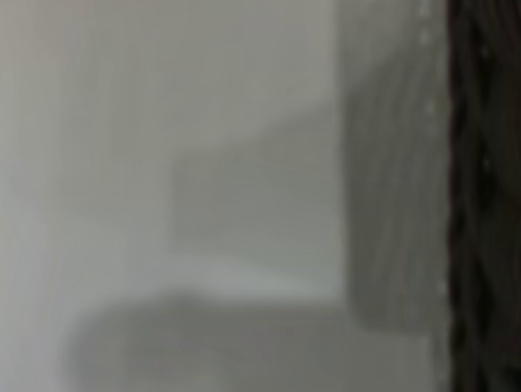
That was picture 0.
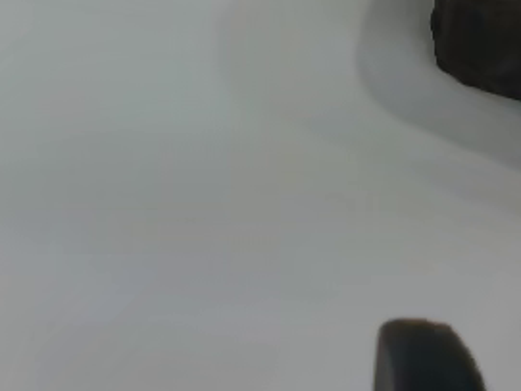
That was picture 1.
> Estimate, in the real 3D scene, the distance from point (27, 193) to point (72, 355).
0.074 m
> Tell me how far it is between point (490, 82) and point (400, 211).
0.071 m
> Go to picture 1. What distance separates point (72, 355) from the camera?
0.473 m
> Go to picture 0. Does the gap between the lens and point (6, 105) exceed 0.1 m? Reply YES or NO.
YES
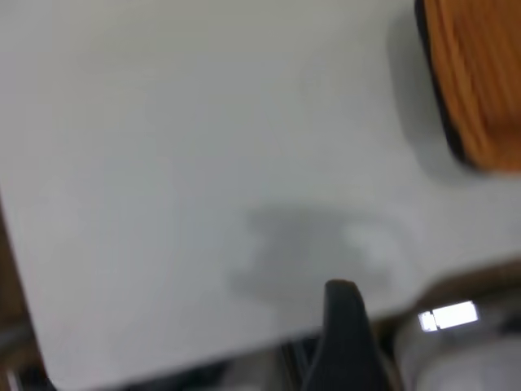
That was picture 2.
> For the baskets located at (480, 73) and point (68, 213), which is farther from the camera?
point (68, 213)
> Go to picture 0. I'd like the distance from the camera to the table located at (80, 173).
0.218 m
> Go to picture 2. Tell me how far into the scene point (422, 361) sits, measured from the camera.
0.527 m
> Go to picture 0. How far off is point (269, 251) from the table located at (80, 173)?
0.053 m
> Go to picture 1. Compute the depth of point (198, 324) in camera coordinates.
0.484 m
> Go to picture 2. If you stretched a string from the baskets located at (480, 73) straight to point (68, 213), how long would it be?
0.467 m
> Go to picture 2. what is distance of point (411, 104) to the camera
0.535 m
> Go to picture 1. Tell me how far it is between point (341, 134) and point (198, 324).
0.110 m
